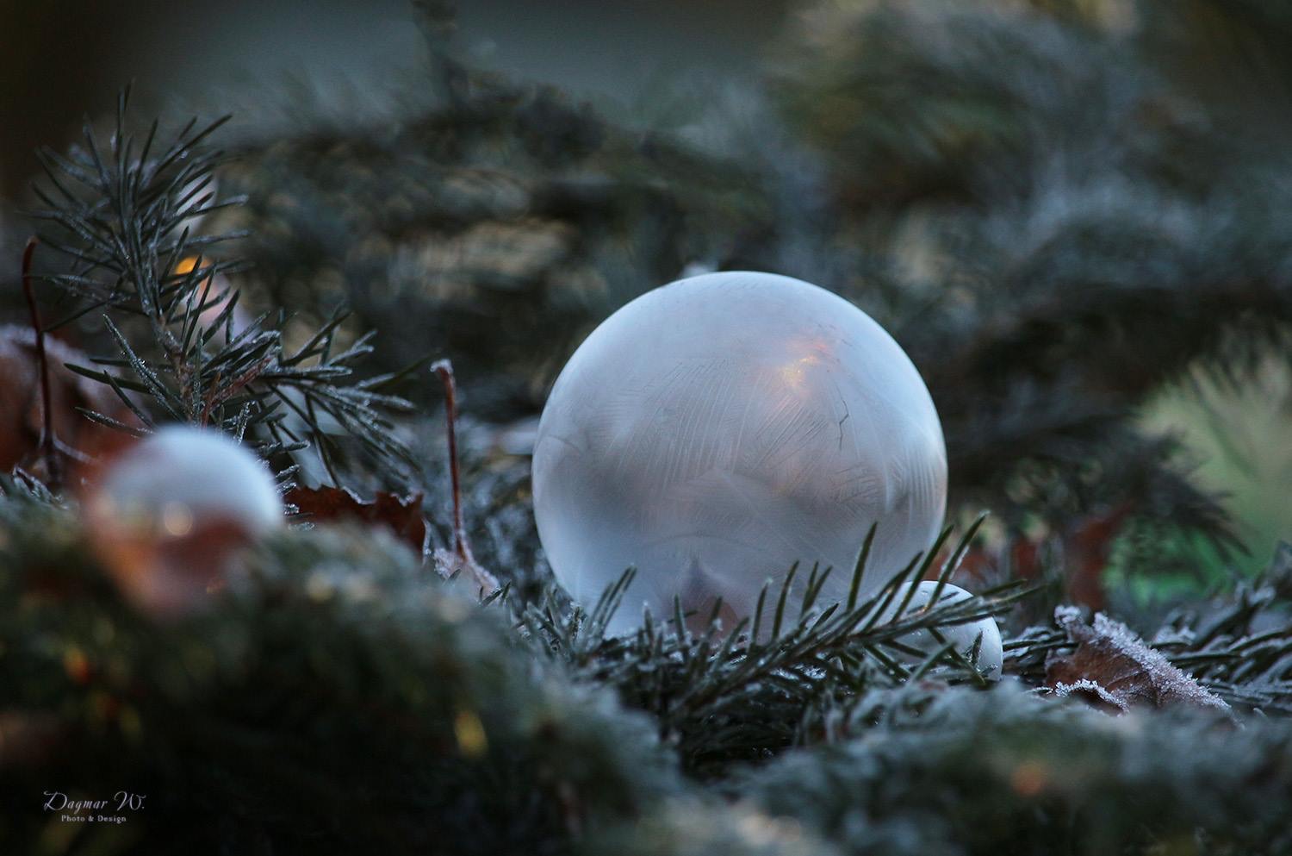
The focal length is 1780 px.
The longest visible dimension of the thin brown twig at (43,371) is 46 mm.
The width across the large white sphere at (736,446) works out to 73 mm.
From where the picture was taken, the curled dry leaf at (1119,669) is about 319 mm away.
